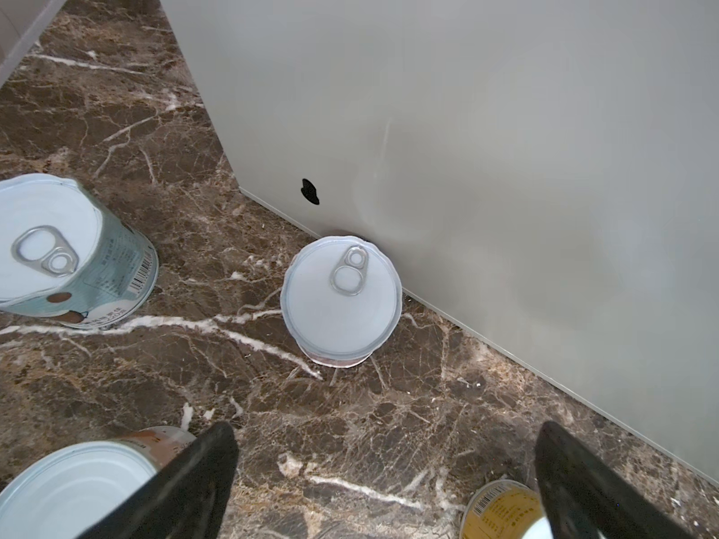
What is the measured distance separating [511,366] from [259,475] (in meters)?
0.204

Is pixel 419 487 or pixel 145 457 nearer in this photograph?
pixel 145 457

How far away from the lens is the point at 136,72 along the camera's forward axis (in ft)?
0.988

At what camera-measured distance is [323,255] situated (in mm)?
195

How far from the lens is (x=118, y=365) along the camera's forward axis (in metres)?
0.222

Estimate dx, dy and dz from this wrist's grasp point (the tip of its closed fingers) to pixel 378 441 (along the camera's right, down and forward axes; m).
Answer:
(0.007, 0.066, 0.125)

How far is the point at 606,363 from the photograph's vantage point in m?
0.171

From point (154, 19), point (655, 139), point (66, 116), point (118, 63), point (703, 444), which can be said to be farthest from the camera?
point (154, 19)

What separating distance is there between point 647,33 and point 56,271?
10.25 inches

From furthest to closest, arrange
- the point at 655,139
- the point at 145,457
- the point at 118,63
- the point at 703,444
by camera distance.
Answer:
1. the point at 118,63
2. the point at 703,444
3. the point at 145,457
4. the point at 655,139

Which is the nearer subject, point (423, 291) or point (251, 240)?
point (423, 291)

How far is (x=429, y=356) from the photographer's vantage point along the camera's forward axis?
0.242 m

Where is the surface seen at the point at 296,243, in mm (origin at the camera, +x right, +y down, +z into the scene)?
(-52, -20, 262)

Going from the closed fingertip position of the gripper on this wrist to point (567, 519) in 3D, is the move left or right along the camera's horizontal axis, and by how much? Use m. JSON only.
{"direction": "right", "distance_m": 0.048}

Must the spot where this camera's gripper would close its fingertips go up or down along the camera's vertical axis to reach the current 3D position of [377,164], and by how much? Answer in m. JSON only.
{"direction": "up", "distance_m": 0.098}

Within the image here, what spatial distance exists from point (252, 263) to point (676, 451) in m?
0.362

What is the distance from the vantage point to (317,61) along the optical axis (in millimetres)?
117

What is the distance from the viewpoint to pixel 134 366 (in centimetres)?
22.2

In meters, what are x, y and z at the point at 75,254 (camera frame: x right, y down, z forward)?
(-0.157, -0.008, 0.182)

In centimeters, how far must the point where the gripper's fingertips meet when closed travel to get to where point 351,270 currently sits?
11.3

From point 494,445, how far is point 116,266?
0.937 feet

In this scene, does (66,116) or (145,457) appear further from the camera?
(66,116)

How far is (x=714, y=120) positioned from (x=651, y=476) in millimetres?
294

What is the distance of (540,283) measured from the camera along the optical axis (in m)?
0.147

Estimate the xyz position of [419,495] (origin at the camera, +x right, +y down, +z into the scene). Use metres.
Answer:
(0.043, 0.149, 0.210)

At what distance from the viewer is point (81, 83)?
29.1cm

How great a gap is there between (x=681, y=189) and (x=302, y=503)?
245 mm
